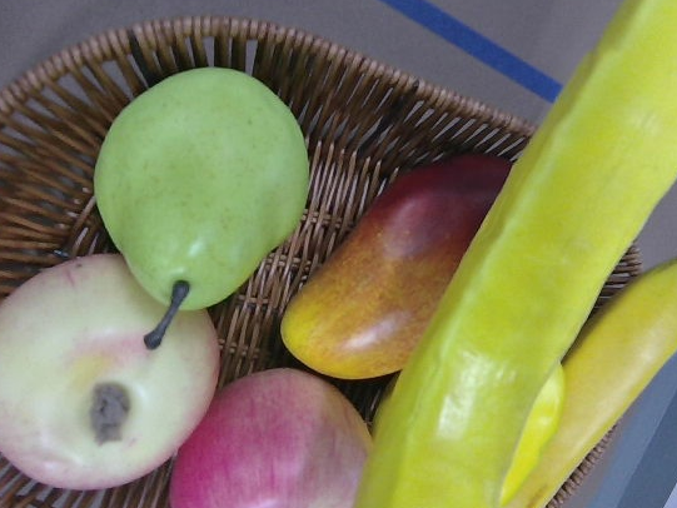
**Question:** Please report the distance between the lens and the surface at (x=413, y=132). In inches, please.
**Answer:** 9.6

**Question:** Which is at a greater distance from the camera, the surface at (x=667, y=200) or the surface at (x=547, y=476)?
**Answer:** surface at (x=667, y=200)

**Question:** In three-dimensional space, how far apart are the surface at (x=249, y=392) and the surface at (x=413, y=132) (inches)?
**Answer:** 5.0

**Question:** please estimate depth for the surface at (x=457, y=337)
In inches, please.
**Answer:** 5.7

